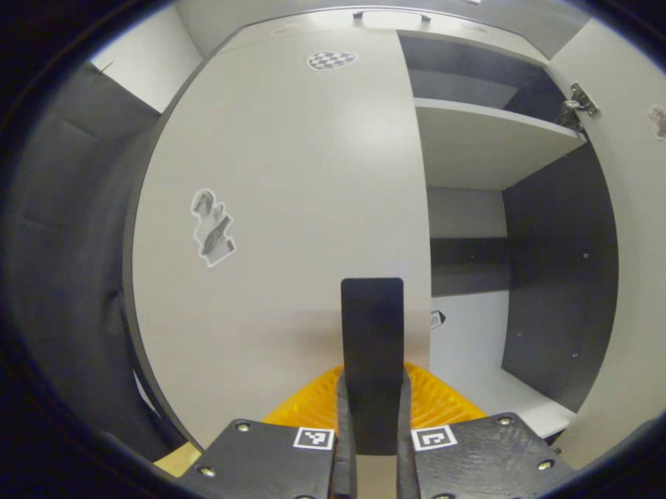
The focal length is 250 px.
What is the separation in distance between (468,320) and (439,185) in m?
0.314

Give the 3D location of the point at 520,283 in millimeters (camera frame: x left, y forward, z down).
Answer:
(-353, 365, 77)

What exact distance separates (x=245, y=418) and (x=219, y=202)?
0.790ft

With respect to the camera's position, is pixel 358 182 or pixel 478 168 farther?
pixel 478 168

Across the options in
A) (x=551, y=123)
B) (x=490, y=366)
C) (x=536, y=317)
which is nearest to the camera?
(x=551, y=123)

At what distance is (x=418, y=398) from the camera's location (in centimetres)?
8.4

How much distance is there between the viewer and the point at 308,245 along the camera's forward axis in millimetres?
184

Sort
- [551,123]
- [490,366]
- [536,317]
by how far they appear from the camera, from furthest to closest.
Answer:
[490,366] > [536,317] > [551,123]

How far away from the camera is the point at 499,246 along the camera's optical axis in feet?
1.354

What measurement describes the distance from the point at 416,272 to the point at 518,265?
355 mm

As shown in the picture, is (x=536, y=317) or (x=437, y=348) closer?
(x=536, y=317)

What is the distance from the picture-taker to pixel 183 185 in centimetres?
20.4

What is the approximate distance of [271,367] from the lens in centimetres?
18.3

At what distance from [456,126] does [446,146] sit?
5.3 centimetres

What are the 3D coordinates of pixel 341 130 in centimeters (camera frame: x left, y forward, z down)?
(-0.4, 18.5, -11.4)

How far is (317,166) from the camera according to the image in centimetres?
18.6

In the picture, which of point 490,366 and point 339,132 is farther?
point 490,366

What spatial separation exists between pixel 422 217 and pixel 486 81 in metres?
0.364

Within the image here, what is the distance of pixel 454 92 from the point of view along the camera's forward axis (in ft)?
1.054

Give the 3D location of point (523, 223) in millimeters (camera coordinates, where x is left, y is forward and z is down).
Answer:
(-348, 351, -54)

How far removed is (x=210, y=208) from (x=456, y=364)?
52.5 cm

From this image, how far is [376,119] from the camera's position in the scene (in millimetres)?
182

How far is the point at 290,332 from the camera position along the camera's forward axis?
18.2 centimetres
